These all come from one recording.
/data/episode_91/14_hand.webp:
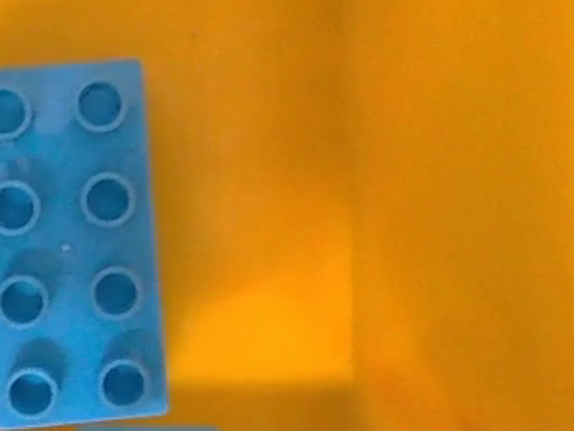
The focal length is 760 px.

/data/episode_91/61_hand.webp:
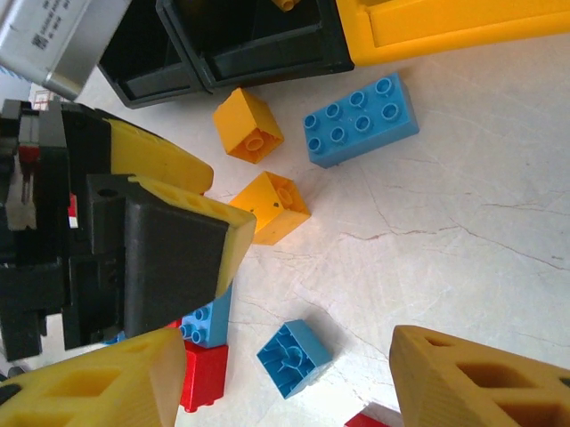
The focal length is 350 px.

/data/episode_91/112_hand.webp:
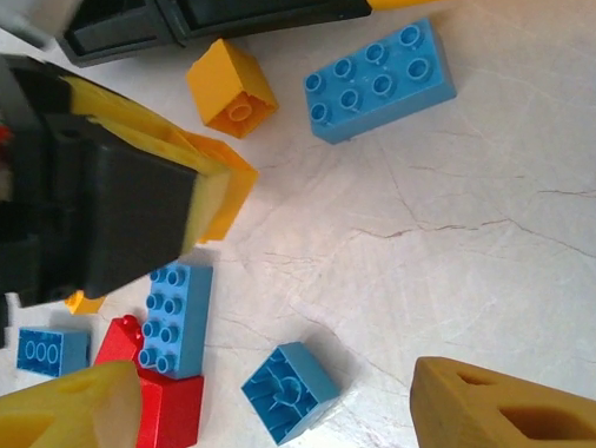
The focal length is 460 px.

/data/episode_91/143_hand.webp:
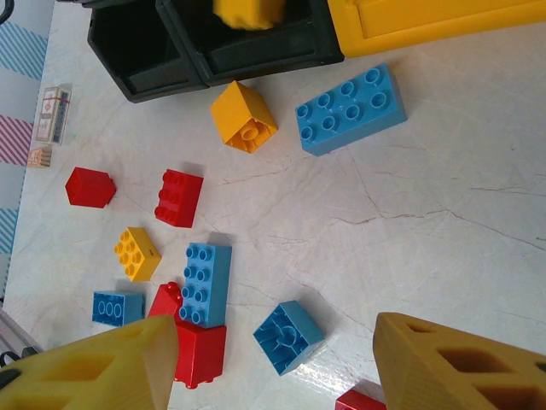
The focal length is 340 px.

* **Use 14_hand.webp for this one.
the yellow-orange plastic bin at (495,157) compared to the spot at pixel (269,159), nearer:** The yellow-orange plastic bin at (495,157)
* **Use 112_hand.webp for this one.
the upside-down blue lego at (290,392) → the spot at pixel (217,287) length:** 7.7 cm
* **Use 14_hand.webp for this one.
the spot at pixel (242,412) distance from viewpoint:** 15.5 cm
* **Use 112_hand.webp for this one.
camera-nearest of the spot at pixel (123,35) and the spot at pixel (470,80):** The spot at pixel (470,80)
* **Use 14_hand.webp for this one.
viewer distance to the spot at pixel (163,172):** 14.8 cm
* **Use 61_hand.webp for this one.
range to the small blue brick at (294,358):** 21.7 cm
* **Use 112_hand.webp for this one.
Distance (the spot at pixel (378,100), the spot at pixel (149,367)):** 19.2 cm
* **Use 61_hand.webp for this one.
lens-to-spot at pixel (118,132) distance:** 17.4 cm
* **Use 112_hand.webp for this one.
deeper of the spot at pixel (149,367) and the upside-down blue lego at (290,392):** The spot at pixel (149,367)
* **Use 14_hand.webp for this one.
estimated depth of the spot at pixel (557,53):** 9.9 cm
